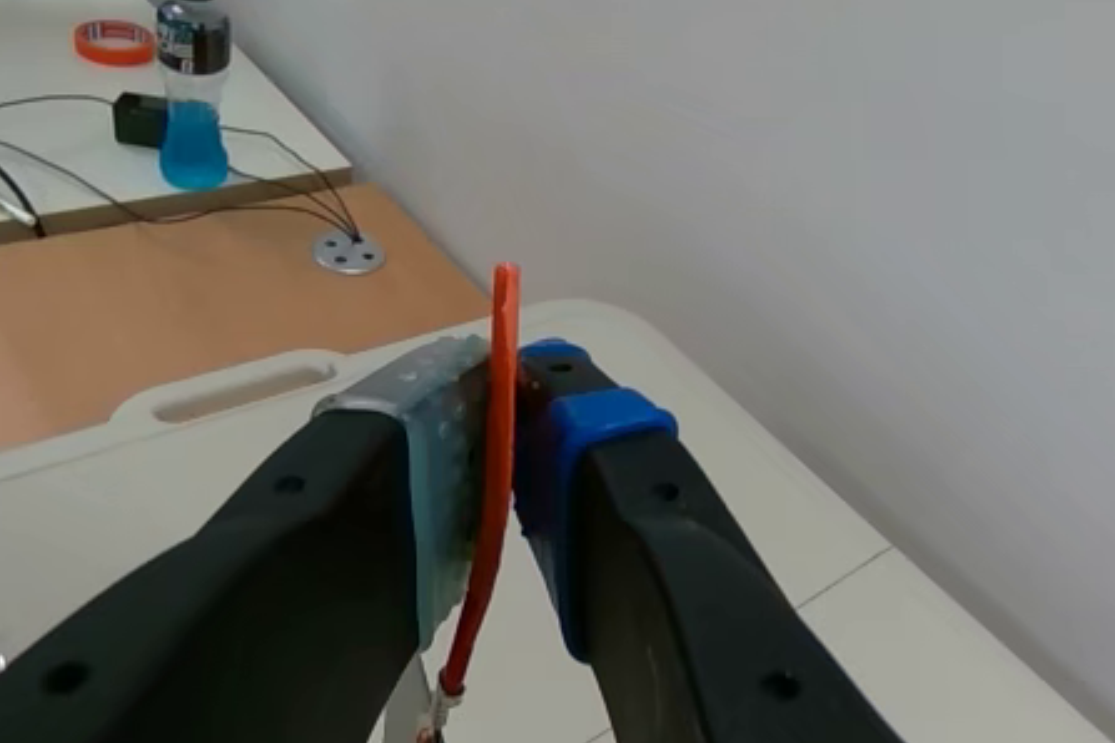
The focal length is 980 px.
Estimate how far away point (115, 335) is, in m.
0.860
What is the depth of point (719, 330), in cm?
80.8
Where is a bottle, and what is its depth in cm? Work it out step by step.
Position in the image: (195, 31)
Edge pixels: (163, 78), (225, 78)
Size in the image = 225 - 163 = 62 px
True size: about 6.1 cm
Distance = focal length * true size / size in the image = 980 * 6.1 / 62 = 96.4 cm
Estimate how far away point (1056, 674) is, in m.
0.659
